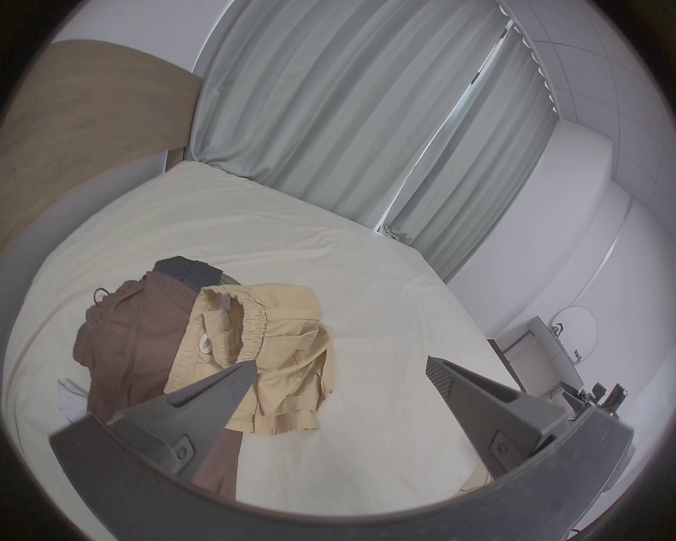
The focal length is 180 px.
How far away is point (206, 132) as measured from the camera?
2.377 ft

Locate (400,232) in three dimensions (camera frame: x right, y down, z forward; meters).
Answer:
(0.538, -0.332, 1.507)

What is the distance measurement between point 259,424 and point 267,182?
1.176 meters

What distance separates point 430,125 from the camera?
3.158 feet

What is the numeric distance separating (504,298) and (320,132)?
7.641ft

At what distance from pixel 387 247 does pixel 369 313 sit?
30.77 inches

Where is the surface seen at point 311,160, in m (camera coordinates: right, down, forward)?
(-0.159, -0.683, 1.015)

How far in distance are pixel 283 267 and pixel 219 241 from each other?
0.207 m

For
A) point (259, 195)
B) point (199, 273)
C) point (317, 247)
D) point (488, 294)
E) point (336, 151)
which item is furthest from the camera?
point (488, 294)

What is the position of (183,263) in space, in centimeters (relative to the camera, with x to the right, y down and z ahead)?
(-31.1, -1.4, 30.2)

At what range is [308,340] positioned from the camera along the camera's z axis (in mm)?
307

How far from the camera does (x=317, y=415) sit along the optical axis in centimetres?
27.4

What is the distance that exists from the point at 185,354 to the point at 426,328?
2.474 ft

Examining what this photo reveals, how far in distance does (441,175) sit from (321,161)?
0.912 meters

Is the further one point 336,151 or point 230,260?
point 336,151

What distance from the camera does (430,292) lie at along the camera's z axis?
1.003 m

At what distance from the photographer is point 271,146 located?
0.878 meters

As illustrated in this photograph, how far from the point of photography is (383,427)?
302mm

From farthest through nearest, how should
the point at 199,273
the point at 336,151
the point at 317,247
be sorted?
the point at 336,151 > the point at 317,247 > the point at 199,273

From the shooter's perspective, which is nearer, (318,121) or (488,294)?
(318,121)

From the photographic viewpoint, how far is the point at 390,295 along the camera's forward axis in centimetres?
73.3

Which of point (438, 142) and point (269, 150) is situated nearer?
point (269, 150)

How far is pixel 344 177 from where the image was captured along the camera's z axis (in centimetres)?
113.2
